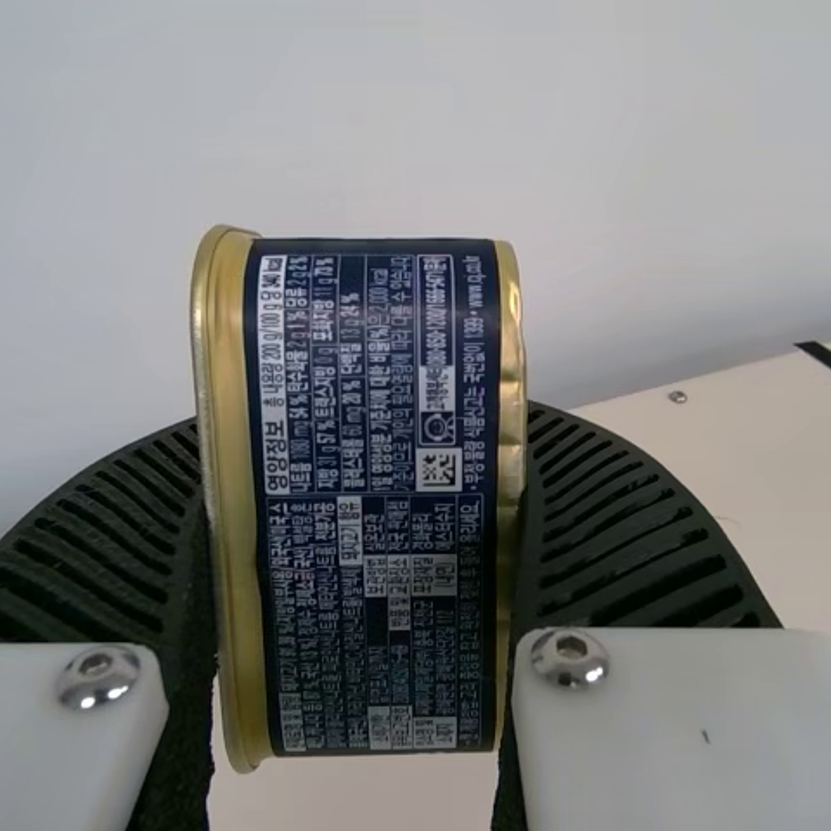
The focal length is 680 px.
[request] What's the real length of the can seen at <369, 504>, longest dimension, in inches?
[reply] 3.2 in.
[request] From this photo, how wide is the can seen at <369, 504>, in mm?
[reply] 46 mm.
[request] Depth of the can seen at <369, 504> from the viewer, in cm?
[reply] 10.0 cm.
